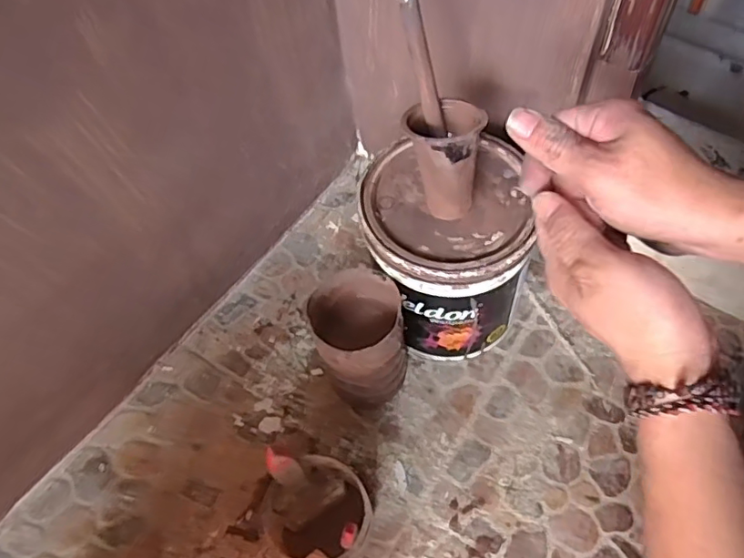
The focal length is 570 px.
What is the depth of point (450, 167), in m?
0.470
